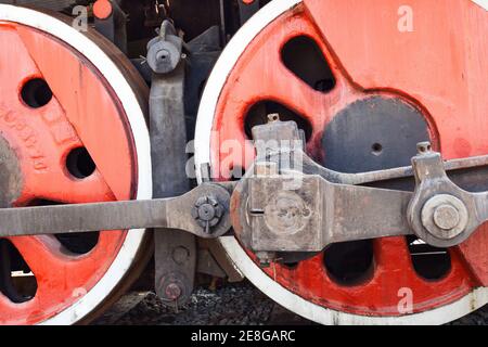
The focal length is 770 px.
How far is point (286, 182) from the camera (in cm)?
269.7
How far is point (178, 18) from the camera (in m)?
3.828
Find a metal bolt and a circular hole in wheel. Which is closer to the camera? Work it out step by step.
Metal bolt: at (445, 216), depth ≈ 265.8 cm
Circular hole in wheel: at (36, 93), depth ≈ 349.3 cm
Depths: 265.8 < 349.3
Answer: metal bolt
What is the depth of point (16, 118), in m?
3.201
